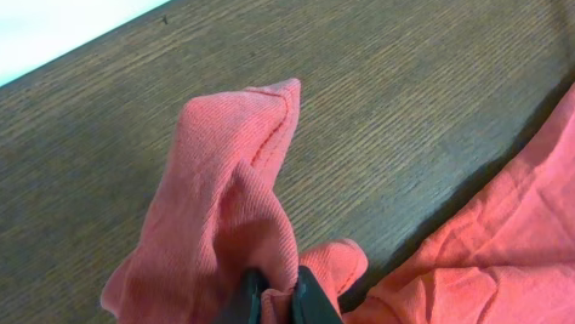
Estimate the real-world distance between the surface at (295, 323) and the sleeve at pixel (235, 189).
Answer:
Estimated: 4.2 cm.
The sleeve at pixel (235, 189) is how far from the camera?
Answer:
Somewhere near 10.4 cm.
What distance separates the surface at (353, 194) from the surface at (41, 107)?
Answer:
About 15.5 cm, straight-line.
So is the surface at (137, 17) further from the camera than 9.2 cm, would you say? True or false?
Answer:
true
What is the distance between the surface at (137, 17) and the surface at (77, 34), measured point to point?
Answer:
Straight line: 3.1 cm.
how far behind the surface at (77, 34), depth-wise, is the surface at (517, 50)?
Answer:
Close to 5.5 cm.
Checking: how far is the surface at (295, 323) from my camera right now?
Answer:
Around 7.2 cm.
